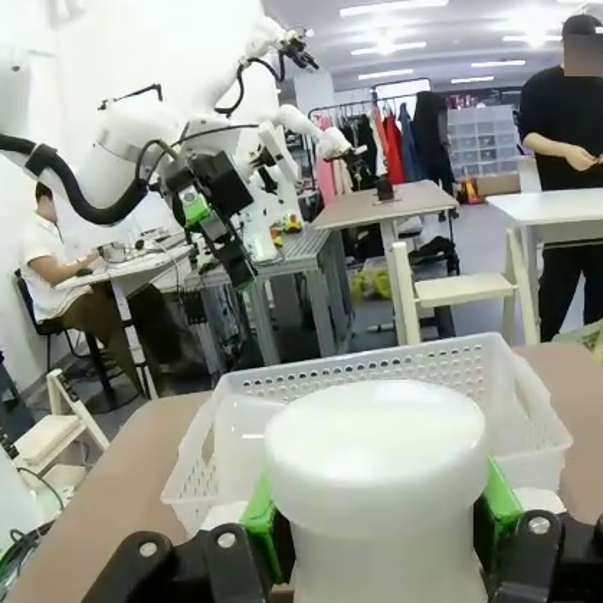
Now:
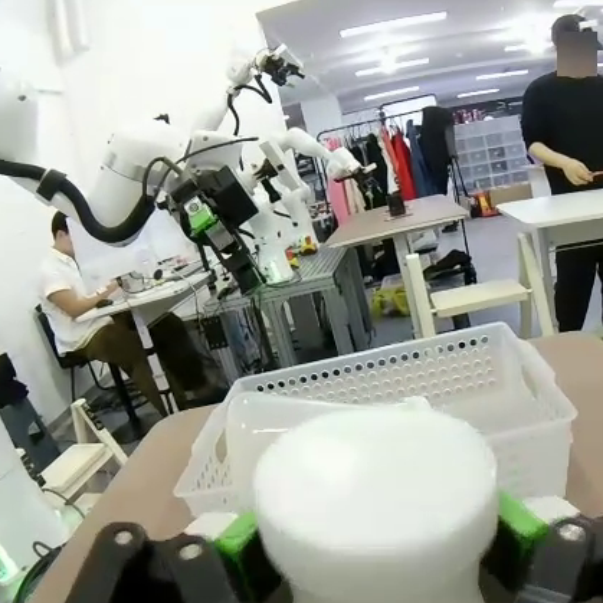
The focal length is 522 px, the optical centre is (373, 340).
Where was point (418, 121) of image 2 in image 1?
[411, 105]
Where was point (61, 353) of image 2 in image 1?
[38, 320]
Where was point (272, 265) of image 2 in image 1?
[256, 243]
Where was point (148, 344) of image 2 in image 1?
[127, 316]
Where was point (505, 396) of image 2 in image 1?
[494, 406]
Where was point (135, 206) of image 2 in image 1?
[127, 189]
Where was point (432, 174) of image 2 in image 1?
[421, 159]
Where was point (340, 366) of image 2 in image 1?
[329, 367]
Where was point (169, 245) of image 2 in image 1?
[152, 216]
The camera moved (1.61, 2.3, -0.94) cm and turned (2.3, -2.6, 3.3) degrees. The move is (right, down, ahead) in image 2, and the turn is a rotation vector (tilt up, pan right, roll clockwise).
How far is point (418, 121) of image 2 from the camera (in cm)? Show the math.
Match in image 1: (411, 105)
Lens distortion: too large to triangulate
Estimated depth ≈ 398.2 cm
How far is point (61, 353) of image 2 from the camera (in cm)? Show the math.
Match in image 1: (38, 320)
Lens distortion: too large to triangulate
Estimated depth ≈ 262.1 cm
